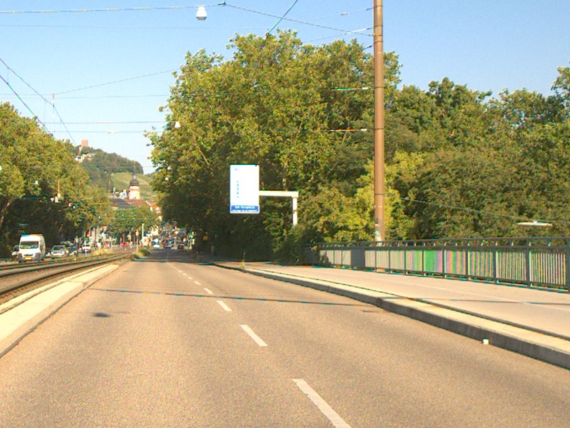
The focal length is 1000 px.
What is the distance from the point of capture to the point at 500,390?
9.81 metres

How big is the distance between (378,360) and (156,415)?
4.41 meters

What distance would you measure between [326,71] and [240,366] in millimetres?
62290

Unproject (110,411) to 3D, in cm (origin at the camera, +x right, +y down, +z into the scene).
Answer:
(-140, 152, 799)

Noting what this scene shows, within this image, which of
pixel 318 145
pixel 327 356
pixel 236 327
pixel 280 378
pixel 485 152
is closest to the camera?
pixel 280 378

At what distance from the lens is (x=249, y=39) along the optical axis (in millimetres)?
72848

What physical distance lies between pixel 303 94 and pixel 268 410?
61.3m

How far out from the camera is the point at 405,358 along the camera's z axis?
480 inches

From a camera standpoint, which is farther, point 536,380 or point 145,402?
point 536,380

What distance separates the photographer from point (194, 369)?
10.7 metres

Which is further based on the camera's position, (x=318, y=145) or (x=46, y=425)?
(x=318, y=145)

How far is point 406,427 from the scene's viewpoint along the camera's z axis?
7839 mm

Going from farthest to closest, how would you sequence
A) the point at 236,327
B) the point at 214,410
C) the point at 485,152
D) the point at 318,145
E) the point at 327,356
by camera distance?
the point at 318,145 → the point at 485,152 → the point at 236,327 → the point at 327,356 → the point at 214,410

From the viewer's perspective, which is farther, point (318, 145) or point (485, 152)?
point (318, 145)

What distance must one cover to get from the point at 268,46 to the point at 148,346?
58.2m

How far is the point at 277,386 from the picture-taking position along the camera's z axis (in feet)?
31.7

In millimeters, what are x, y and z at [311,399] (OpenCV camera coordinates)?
(226, 1562, 8974)

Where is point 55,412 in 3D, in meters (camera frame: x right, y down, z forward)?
(-1.85, 1.52, 7.95)

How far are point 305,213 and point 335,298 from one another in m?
36.8

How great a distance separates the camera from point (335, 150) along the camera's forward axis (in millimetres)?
68392

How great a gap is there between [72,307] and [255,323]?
4.35 m

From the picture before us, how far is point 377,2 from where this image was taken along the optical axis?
4355 centimetres

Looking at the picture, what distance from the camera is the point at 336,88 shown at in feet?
220
